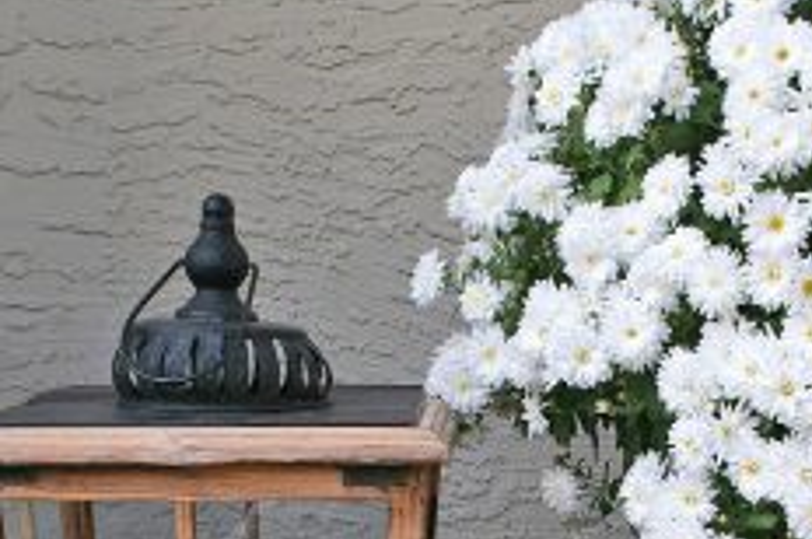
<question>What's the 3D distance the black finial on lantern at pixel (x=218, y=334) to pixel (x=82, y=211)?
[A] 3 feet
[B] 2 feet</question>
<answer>[B]</answer>
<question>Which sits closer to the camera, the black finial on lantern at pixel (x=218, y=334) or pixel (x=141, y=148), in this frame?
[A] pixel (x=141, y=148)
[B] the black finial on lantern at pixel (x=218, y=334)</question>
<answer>[B]</answer>
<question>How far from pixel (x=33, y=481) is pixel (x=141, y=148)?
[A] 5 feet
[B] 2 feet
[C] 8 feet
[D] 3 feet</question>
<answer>[B]</answer>
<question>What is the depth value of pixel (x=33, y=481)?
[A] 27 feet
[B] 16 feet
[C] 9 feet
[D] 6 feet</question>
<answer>[D]</answer>
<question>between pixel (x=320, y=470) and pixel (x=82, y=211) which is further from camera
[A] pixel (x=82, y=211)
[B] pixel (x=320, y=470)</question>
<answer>[A]</answer>
